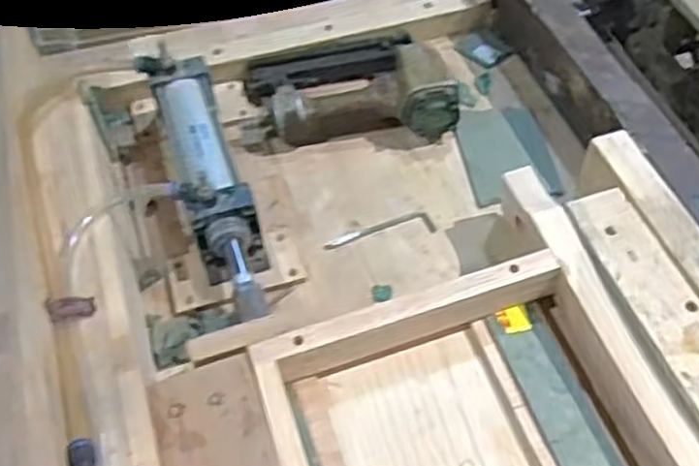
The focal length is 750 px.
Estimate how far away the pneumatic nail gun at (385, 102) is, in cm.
82.2
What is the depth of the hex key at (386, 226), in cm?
74.6
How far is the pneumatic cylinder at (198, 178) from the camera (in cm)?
70.9
